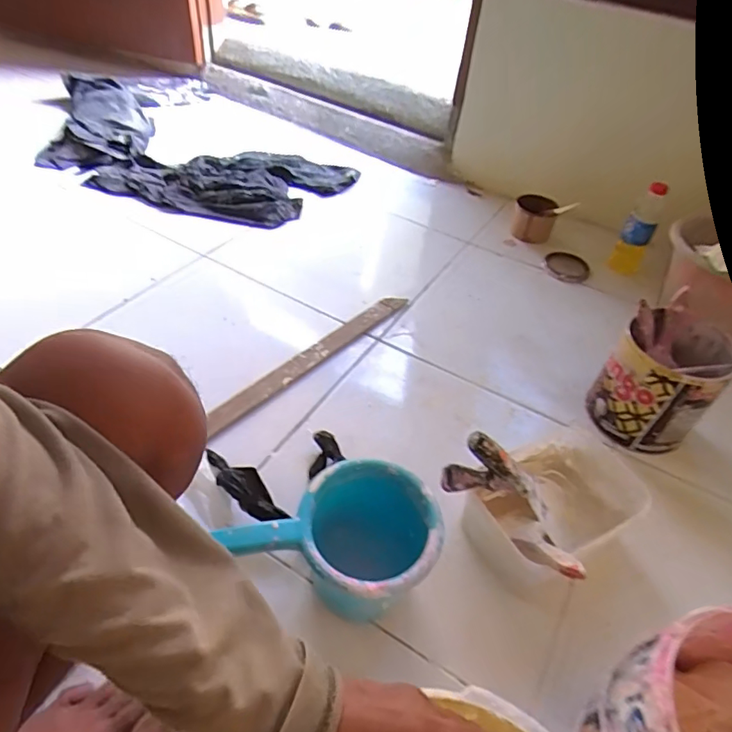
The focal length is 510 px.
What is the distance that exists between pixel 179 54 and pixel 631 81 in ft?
4.613

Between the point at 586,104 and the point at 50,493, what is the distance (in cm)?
163.0

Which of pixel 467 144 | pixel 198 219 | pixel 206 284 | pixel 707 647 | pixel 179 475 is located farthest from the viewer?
pixel 467 144

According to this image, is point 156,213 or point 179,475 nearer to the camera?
point 179,475

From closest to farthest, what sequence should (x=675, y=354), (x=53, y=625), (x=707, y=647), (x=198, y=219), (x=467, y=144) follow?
(x=53, y=625) → (x=707, y=647) → (x=675, y=354) → (x=198, y=219) → (x=467, y=144)

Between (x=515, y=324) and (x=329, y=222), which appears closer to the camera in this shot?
(x=515, y=324)

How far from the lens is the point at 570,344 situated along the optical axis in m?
0.954

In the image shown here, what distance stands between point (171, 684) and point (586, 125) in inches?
65.88

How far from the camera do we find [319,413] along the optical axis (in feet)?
2.527

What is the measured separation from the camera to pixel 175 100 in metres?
1.630

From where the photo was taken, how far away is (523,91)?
1.376 meters

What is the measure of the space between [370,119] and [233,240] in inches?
28.27

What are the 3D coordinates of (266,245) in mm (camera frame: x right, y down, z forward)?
(-227, -275, 1165)

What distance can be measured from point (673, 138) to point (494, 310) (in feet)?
3.123

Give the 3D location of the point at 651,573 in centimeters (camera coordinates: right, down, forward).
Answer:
(36.2, 26.4, 64.9)

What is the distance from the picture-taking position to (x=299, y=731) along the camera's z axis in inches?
8.80

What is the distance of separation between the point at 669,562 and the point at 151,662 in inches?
26.12

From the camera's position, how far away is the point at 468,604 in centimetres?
65.4

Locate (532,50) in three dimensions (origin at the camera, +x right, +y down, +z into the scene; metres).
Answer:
(0.421, -0.798, 1.294)

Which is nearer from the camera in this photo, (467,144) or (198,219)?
(198,219)

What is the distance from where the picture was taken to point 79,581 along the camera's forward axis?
0.211 meters

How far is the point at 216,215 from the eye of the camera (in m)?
1.129

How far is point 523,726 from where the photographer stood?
0.340 metres
